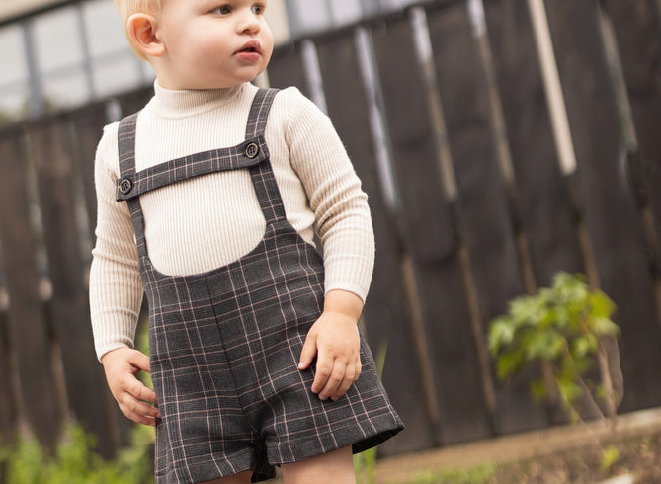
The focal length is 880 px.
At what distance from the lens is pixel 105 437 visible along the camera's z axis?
445 cm

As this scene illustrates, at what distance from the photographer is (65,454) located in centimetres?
392

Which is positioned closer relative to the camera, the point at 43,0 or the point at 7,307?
the point at 7,307

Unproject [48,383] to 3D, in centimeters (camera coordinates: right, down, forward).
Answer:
(-146, 74, 459)

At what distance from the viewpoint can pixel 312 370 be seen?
1449 mm

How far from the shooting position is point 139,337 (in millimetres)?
4093

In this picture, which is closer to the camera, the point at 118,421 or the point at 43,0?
the point at 118,421

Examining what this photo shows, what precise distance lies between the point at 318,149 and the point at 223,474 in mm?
572

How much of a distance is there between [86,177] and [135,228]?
322cm

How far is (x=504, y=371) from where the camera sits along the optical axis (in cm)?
337

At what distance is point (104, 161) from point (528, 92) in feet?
8.36

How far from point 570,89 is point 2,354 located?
3.20 metres

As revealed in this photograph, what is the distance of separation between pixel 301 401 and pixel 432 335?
8.26 ft

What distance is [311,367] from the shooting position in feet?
4.76

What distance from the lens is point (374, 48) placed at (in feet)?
13.2

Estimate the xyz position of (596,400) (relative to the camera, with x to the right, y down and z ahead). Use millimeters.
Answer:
(1090, 649, 3637)

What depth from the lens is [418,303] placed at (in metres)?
3.96

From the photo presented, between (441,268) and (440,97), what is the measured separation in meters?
0.76

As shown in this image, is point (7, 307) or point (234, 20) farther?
point (7, 307)

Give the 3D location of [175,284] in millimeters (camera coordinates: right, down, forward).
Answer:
(-266, 73, 1505)

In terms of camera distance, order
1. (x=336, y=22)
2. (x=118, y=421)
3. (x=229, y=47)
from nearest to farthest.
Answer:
(x=229, y=47) < (x=118, y=421) < (x=336, y=22)

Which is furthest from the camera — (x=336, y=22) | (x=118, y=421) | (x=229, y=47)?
(x=336, y=22)

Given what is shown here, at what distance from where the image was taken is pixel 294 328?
146 cm
